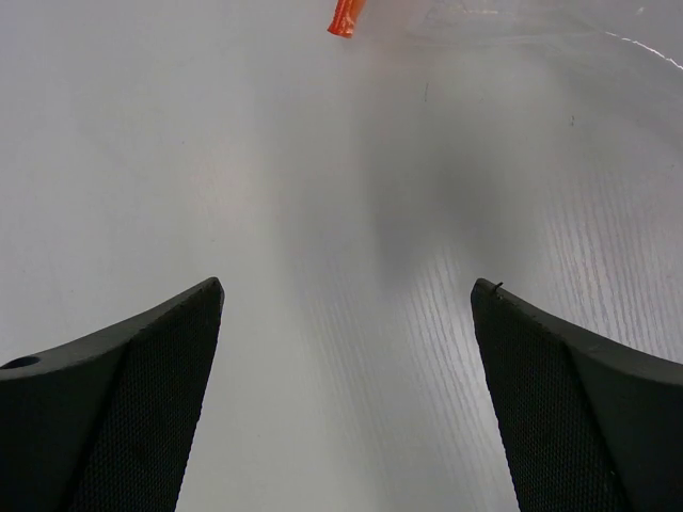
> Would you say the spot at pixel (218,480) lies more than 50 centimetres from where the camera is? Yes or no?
no
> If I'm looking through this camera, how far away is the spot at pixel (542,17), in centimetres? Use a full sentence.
Looking through the camera, the spot at pixel (542,17) is about 22.3 centimetres away.
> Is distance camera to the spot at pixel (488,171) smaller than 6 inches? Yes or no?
no
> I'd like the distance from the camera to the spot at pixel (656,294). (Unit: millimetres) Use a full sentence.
Seen from the camera, the spot at pixel (656,294) lies at a depth of 216 millimetres.
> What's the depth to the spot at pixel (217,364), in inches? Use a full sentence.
From the lens, the spot at pixel (217,364) is about 12.8 inches away.
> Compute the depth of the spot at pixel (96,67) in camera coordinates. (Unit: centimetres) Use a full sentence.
The camera is separated from the spot at pixel (96,67) by 34.4 centimetres.
